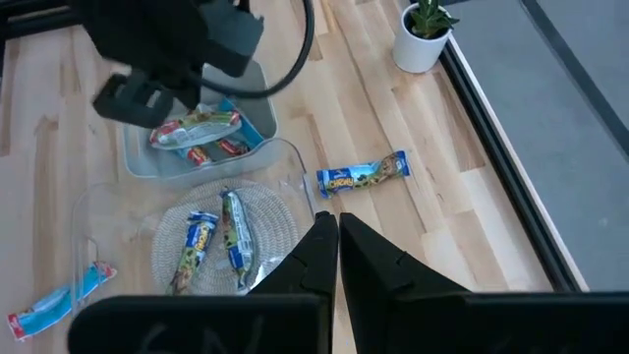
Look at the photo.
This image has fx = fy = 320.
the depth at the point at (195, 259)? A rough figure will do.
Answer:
~16 in.
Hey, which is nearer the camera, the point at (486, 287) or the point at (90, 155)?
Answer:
The point at (486, 287).
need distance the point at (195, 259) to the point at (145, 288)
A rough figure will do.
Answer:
~3 in.
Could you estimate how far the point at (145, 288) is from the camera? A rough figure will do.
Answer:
~16 in.
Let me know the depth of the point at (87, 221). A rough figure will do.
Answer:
~18 in.
